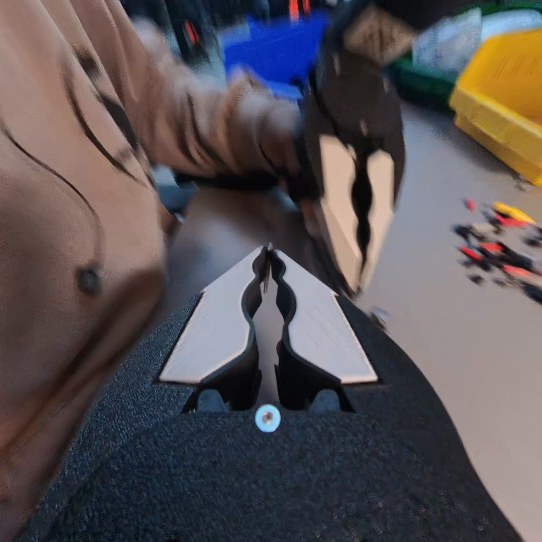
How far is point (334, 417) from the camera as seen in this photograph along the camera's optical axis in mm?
52

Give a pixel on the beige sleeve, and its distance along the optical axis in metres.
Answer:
[211, 129], 0.248 metres

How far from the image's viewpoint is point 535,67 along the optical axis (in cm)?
33.3

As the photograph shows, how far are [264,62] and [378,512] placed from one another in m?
0.676

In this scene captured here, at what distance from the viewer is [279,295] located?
0.109 m

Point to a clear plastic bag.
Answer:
(448,38)

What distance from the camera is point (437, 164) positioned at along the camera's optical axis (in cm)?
31.7

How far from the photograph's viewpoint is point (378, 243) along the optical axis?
165mm

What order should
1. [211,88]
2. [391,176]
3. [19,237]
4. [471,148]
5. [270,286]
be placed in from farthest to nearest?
[471,148] → [211,88] → [270,286] → [391,176] → [19,237]

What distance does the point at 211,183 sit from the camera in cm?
32.0

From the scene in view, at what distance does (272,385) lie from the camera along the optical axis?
162 mm

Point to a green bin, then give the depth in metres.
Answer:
(419, 76), 0.411 metres

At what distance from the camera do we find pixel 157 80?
0.270m

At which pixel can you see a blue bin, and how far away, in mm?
(272, 55), 502 mm

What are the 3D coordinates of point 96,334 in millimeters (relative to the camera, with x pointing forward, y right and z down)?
(174, -134, 48)

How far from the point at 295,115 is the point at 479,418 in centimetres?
25.8

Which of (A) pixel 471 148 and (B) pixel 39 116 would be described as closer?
(B) pixel 39 116

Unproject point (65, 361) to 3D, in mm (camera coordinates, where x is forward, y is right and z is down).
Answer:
(154, -139, 61)

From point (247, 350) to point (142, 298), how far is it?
0.163 metres

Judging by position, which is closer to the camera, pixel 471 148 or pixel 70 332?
pixel 70 332

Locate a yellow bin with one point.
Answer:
[504,102]

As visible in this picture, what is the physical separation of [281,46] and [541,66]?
0.457 metres
